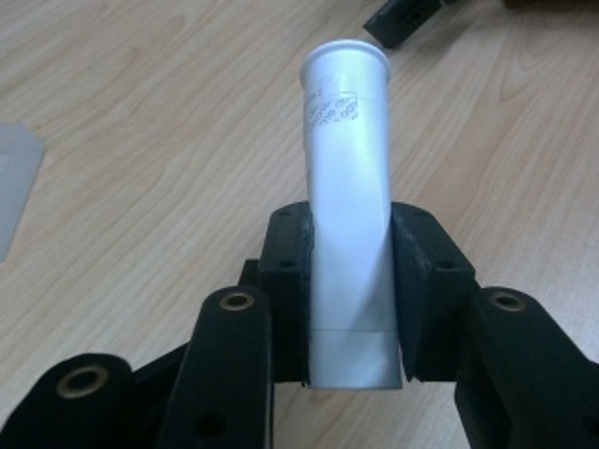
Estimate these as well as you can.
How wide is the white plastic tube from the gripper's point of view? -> The white plastic tube: about 1.8 cm.
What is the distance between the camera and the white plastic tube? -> Maybe 9.6 cm.
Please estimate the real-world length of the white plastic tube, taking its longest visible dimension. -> Roughly 8.5 cm.
